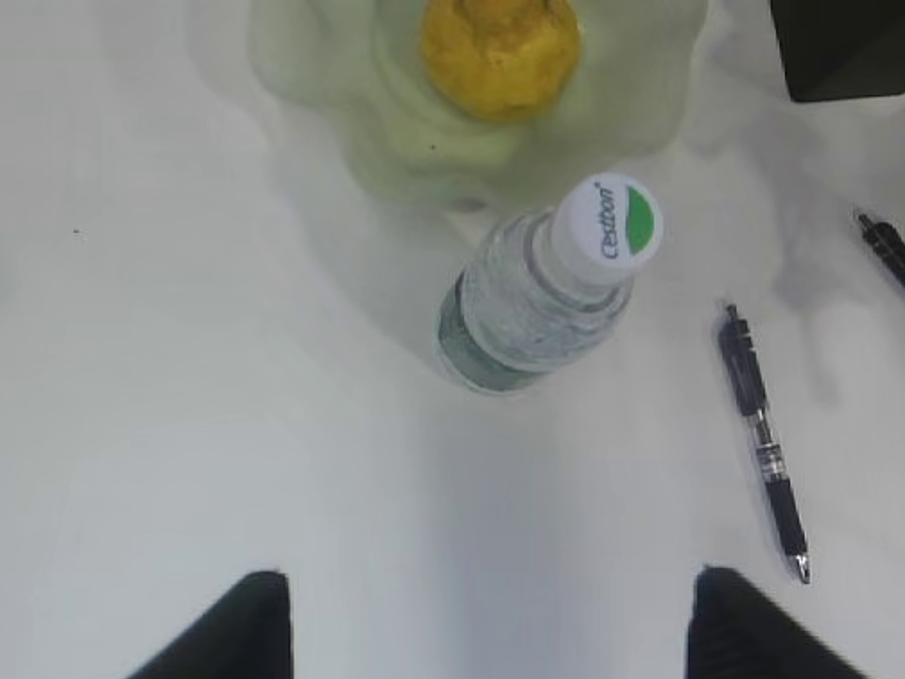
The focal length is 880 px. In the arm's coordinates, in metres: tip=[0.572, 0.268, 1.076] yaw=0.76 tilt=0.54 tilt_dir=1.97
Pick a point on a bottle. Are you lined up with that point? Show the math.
Bottle: pixel (547, 296)
Where the gripper would land: (350, 553)
Gap right in the image ≈ 0.054 m
Gap up in the image ≈ 0.091 m
Image right, in the arm's axes = (cos(yaw), sin(yaw)) = (cos(0.76), sin(0.76)) = (0.725, 0.689)
Image up, in the arm's axes = (-sin(yaw), cos(yaw)) = (-0.689, 0.725)
Move = gap right × image right + gap up × image up = 0.054 × (0.725, 0.689) + 0.091 × (-0.689, 0.725) = (-0.024, 0.103) m
Goal = tip + move = (0.572, 0.268) + (-0.024, 0.103) = (0.548, 0.371) m
Length of the move = √((-0.024)² + 0.103²) = 0.106 m
Lined up (within 0.02 m)? 0.106 ≥ 0.02, so no
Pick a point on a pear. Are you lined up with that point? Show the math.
Pear: pixel (499, 45)
Where the gripper would land: (350, 553)
Gap right in the image ≈ 0.056 m
Gap up in the image ≈ 0.226 m
Image right, in the arm's axes = (cos(yaw), sin(yaw)) = (cos(0.76), sin(0.76)) = (0.725, 0.689)
Image up, in the arm's axes = (-sin(yaw), cos(yaw)) = (-0.689, 0.725)
Move = gap right × image right + gap up × image up = 0.056 × (0.725, 0.689) + 0.226 × (-0.689, 0.725) = (-0.115, 0.202) m
Goal = tip + move = (0.572, 0.268) + (-0.115, 0.202) = (0.457, 0.470) m
Length of the move = √((-0.115)² + 0.202²) = 0.232 m
Lined up (within 0.02 m)? 0.232 ≥ 0.02, so no
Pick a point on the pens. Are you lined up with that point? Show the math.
Pens: pixel (762, 439)
Where the gripper would land: (350, 553)
Gap right in the image ≈ 0.209 m
Gap up in the image ≈ 0.059 m
Image right, in the arm's axes = (cos(yaw), sin(yaw)) = (cos(0.76), sin(0.76)) = (0.725, 0.689)
Image up, in the arm's axes = (-sin(yaw), cos(yaw)) = (-0.689, 0.725)
Move = gap right × image right + gap up × image up = 0.209 × (0.725, 0.689) + 0.059 × (-0.689, 0.725) = (0.111, 0.187) m
Goal = tip + move = (0.572, 0.268) + (0.111, 0.187) = (0.683, 0.455) m
Length of the move = √(0.111² + 0.187²) = 0.217 m
Lined up (within 0.02 m)? 0.217 ≥ 0.02, so no
